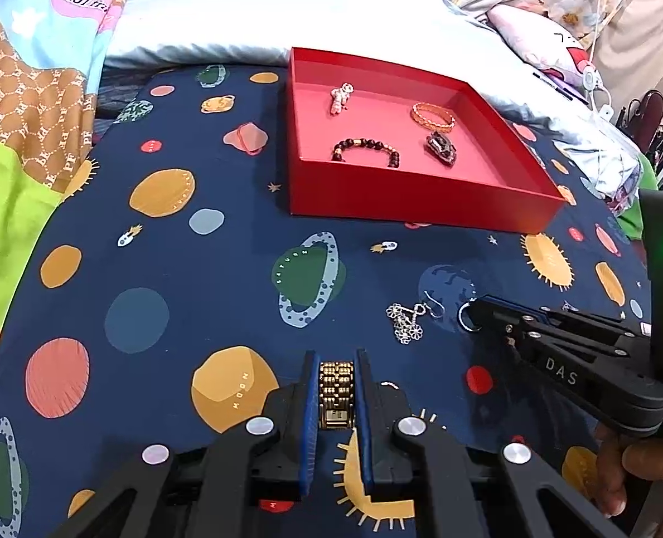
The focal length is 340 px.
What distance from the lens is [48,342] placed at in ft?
0.48

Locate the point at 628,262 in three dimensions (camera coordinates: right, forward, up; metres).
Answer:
(0.394, 0.328, 0.010)

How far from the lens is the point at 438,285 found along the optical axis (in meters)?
0.23

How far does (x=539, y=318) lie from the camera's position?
18.5 centimetres

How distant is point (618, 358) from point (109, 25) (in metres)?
0.65

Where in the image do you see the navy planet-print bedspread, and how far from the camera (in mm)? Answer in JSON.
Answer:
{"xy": [202, 266], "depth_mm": 202}

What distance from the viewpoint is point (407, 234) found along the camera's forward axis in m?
0.25

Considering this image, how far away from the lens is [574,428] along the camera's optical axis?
0.18 metres

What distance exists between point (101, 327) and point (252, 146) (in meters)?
0.20

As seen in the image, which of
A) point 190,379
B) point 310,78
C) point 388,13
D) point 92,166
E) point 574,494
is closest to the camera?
point 574,494

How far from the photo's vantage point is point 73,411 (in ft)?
0.43

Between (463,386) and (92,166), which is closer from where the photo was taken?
(463,386)

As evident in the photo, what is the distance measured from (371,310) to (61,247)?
21.8 cm

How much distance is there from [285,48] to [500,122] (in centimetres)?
28.0

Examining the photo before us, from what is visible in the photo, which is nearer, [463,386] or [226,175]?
[463,386]

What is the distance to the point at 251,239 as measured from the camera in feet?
0.73

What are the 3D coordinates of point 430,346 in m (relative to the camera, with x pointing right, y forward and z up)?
(0.061, 0.203, -0.048)

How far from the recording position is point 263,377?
0.561 feet
